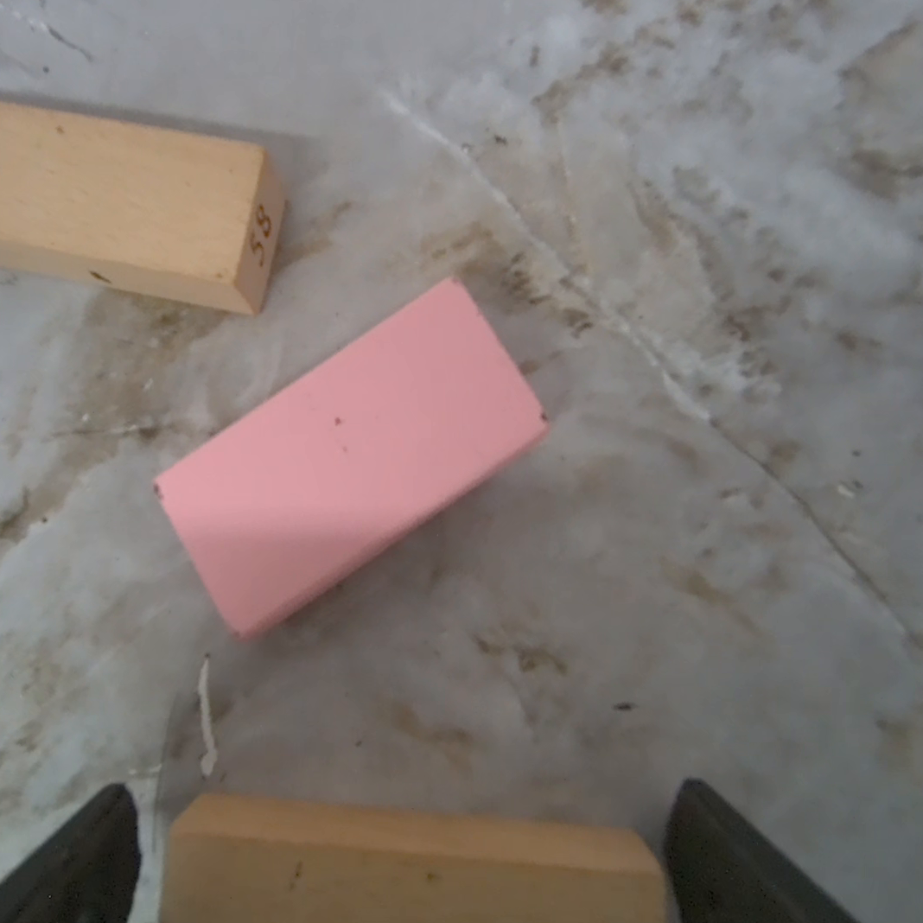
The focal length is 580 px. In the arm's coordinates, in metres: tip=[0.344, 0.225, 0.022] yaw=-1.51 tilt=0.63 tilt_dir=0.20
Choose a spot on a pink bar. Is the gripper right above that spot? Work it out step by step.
Pink bar: at (391, 430)
Where the gripper would land: (398, 813)
Error right in the image: about 0.000 m
Error up in the image: about 0.057 m
Image right, in the arm's axes = (cos(yaw), sin(yaw)) = (cos(-1.51), sin(-1.51)) = (0.061, -0.998)
Image up, in the arm's axes = (-sin(yaw), cos(yaw)) = (0.998, 0.061)
Move = error right * image right + error up * image up = 0.000 * (0.061, -0.998) + 0.057 * (0.998, 0.061) = (0.057, 0.003) m
New position = tip + move = (0.344, 0.225) + (0.057, 0.003) = (0.401, 0.228) m
Distance to move = sqrt(0.057^2 + 0.003^2) = 0.057 m
Lined up (within 0.02 m)? 0.057 >= 0.02, so no
